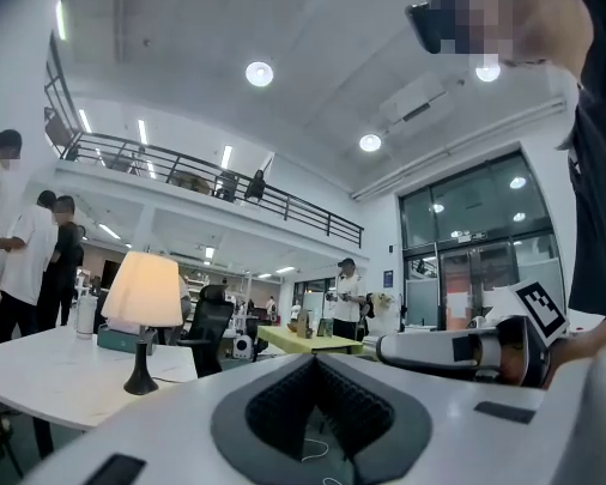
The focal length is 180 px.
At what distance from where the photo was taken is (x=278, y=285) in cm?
750.5

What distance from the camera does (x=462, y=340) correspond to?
0.099 m

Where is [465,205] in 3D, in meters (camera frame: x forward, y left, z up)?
(3.380, -3.768, 0.991)

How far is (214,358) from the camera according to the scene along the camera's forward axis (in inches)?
45.18

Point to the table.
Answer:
(37,373)

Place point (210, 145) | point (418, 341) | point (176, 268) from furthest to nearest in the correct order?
point (210, 145) > point (176, 268) > point (418, 341)

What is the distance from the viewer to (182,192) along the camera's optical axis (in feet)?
9.581

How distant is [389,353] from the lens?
4.71 inches

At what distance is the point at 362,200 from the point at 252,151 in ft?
12.616

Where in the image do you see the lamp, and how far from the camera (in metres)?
[145,298], 0.329 metres

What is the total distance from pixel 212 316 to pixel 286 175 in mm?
4083

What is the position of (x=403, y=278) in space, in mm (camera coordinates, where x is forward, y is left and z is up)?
(4193, -2559, -878)

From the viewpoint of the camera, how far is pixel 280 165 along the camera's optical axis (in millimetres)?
4678

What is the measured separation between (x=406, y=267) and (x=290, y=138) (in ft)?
15.273

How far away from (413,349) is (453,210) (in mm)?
5059

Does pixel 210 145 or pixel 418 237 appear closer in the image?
pixel 418 237

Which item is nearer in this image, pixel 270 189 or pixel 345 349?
pixel 345 349

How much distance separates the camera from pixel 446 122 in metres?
3.322

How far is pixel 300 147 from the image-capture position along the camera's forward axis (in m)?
4.892
